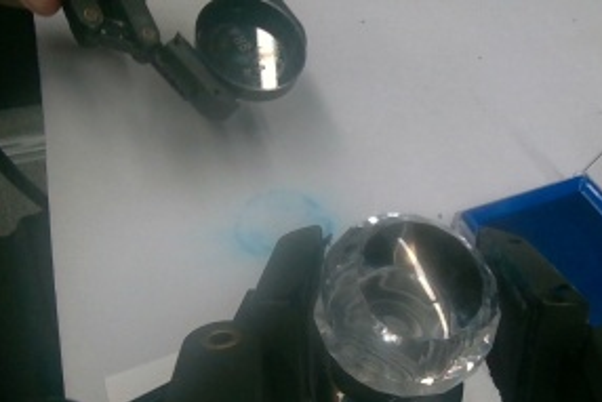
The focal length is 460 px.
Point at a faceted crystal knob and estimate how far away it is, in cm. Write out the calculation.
Location: (407, 306)
Opposite edges: (321, 289), (497, 323)
Apparent size = √((497 − 321)² + (323 − 289)²) = 179 px
Physical size ≈ 3.4 cm
Depth = focal length × physical size ÷ apparent size = 460 × 3.4 ÷ 179 = 8.7 cm
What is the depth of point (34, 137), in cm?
110.9
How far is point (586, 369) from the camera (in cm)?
7.1
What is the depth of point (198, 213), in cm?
23.3
